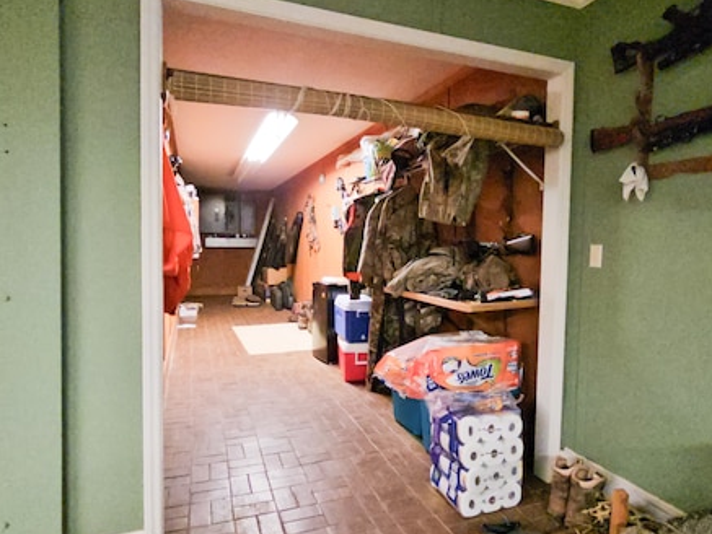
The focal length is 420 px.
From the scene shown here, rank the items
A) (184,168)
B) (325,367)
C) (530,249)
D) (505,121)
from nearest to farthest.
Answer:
1. (505,121)
2. (530,249)
3. (325,367)
4. (184,168)

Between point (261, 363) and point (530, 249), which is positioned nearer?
point (530, 249)

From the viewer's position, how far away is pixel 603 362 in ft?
6.84

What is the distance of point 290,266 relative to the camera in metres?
8.52

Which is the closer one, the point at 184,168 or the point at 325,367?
the point at 325,367

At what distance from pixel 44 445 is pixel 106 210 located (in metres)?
0.86

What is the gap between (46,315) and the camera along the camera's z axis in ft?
5.02

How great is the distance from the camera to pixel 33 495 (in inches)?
61.2

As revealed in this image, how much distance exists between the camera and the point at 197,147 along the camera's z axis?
5797 millimetres

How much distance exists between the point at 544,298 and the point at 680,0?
150 centimetres

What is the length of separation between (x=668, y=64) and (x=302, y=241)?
646 cm

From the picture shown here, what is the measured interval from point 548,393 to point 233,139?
15.0 ft

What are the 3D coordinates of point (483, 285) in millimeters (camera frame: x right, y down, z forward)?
(825, 118, 2634)

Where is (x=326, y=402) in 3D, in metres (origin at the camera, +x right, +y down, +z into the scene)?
(-0.23, 1.12, 3.48)

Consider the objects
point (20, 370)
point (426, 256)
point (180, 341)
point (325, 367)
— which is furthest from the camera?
point (180, 341)

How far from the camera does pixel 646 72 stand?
5.98 ft

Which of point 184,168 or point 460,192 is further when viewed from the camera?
point 184,168

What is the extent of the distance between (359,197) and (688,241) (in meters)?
2.70

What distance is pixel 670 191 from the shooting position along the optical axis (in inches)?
69.2

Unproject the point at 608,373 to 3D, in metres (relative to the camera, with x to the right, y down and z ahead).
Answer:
(1.29, 0.54, 2.06)

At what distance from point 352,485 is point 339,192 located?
12.5ft

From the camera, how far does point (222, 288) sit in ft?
35.4

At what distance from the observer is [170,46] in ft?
9.29
